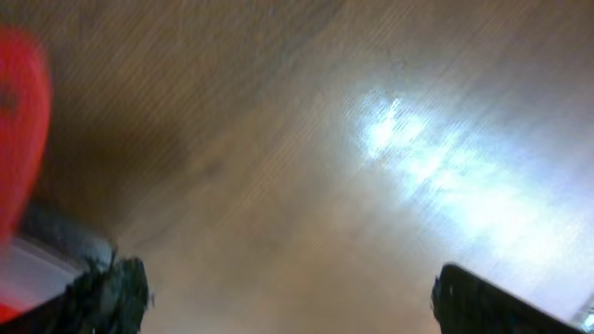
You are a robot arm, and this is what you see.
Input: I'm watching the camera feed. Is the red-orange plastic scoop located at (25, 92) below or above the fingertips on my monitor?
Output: Above.
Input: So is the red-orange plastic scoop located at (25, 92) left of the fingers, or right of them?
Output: Left.
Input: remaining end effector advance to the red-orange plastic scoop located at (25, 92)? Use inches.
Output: 2.6 in.
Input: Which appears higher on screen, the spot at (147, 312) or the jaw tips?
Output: The jaw tips.
